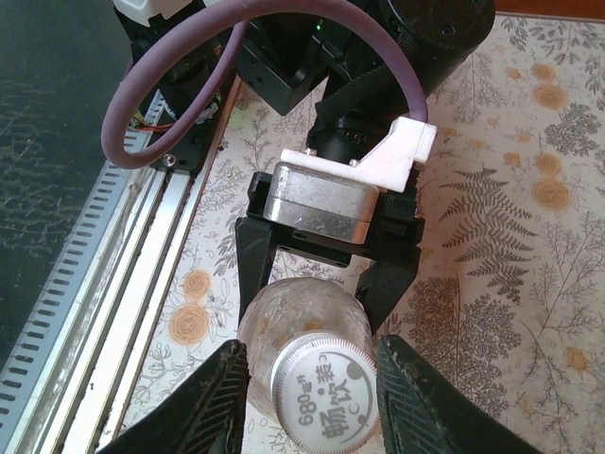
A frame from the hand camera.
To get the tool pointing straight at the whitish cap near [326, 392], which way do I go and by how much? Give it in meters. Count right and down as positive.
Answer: [0.004, 0.007]
